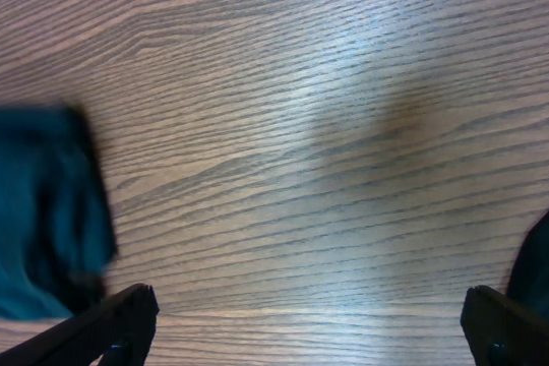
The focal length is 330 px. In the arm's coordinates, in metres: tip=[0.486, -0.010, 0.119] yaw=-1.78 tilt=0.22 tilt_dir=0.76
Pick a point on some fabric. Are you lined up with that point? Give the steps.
Fabric: pixel (51, 243)
Going straight down, the gripper lands at: (344, 178)
Offset right in the picture ≈ -0.235 m
Offset up in the picture ≈ -0.067 m
Picture right, in the arm's axes = (cos(yaw), sin(yaw)) = (cos(-1.78), sin(-1.78)) = (-0.208, -0.978)
Picture up, in the arm's axes = (-sin(yaw), cos(yaw)) = (0.978, -0.208)
Move = offset right · picture right + offset up · picture up = -0.235 · (-0.208, -0.978) + (-0.067) · (0.978, -0.208) = (-0.017, 0.244) m
New position = tip + move = (0.486, -0.010) + (-0.017, 0.244) = (0.469, 0.234) m
Distance to move = √((-0.017)² + 0.244²) = 0.245 m
Lined up (within 0.02 m)? 0.245 ≥ 0.02, so no
